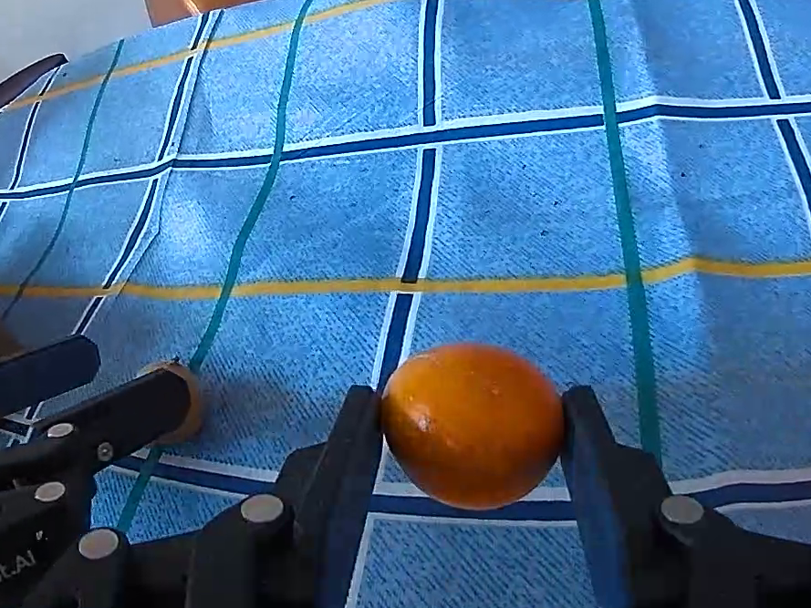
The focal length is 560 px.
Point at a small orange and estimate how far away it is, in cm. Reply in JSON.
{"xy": [467, 413], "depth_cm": 10.1}
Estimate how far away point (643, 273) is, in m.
0.184
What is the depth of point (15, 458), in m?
0.086
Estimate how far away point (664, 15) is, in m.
0.234
